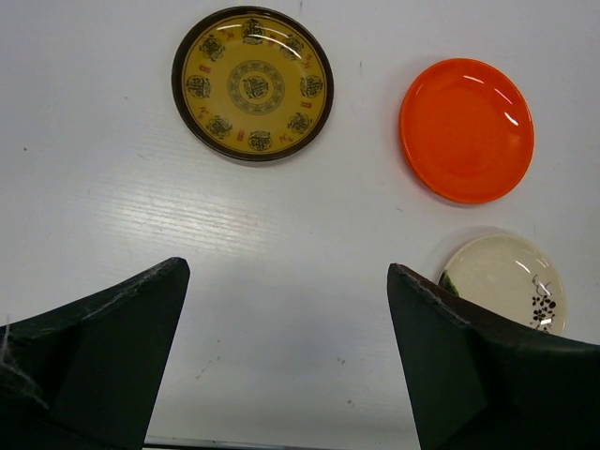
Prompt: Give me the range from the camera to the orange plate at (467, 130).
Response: about 38.5 cm

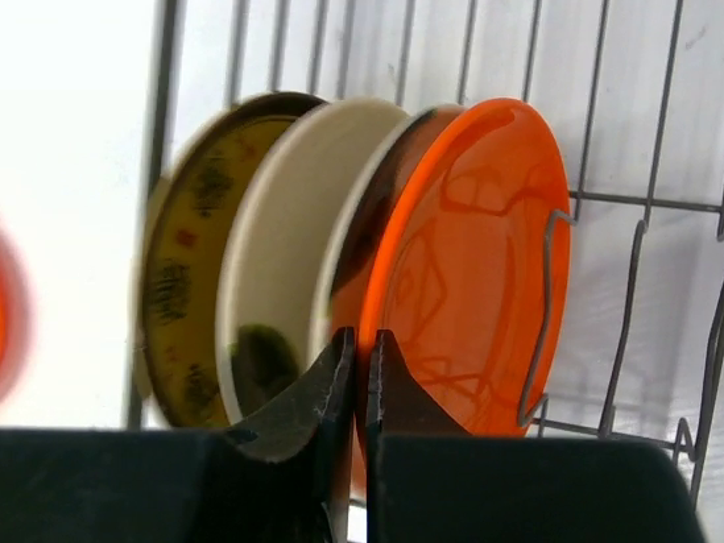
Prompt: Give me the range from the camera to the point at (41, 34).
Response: about 33.6 cm

